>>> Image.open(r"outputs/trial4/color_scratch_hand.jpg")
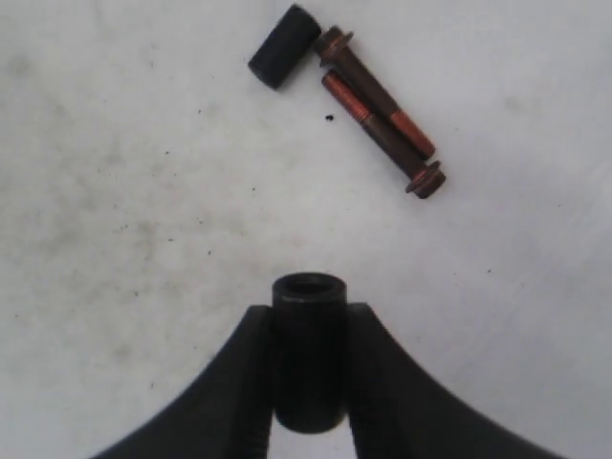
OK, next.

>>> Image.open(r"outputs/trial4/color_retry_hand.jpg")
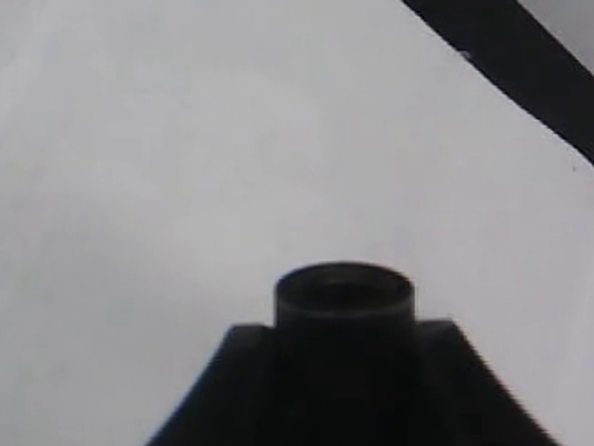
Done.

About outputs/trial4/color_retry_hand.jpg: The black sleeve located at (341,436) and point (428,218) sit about 39.2 cm from each other.
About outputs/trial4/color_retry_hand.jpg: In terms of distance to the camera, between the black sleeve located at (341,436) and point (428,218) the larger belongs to point (428,218).
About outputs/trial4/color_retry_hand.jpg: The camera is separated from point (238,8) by 42.6 cm.
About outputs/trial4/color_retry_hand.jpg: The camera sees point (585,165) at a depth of 58.2 cm.
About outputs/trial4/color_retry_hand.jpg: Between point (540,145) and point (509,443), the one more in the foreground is point (509,443).
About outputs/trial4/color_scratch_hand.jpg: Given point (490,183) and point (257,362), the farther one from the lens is point (490,183).
